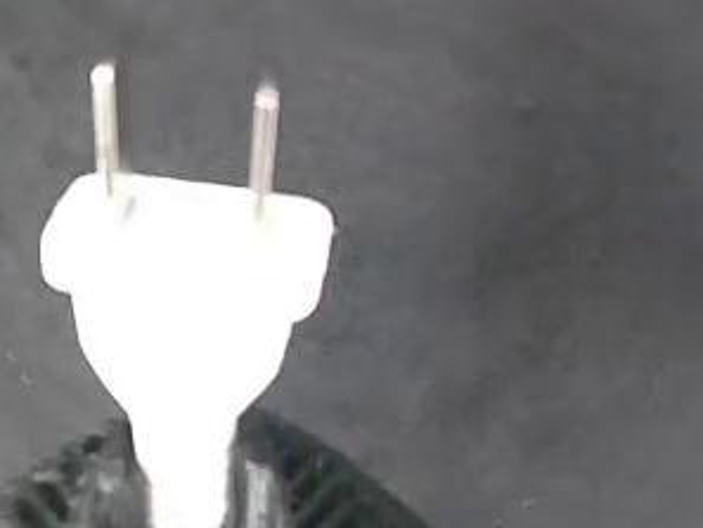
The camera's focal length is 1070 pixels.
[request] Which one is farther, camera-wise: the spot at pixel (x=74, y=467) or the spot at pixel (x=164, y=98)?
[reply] The spot at pixel (x=164, y=98)
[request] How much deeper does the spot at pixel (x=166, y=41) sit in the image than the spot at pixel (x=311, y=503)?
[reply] Roughly 32 millimeters
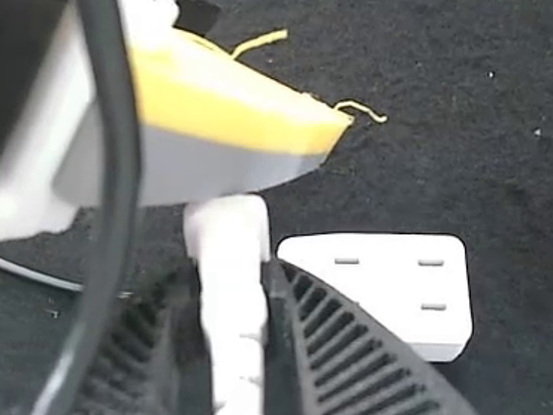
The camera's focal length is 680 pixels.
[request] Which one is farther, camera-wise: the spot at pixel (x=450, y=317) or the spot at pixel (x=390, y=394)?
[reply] The spot at pixel (x=450, y=317)
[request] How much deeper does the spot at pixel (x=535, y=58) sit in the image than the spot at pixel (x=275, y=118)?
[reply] Roughly 114 millimeters
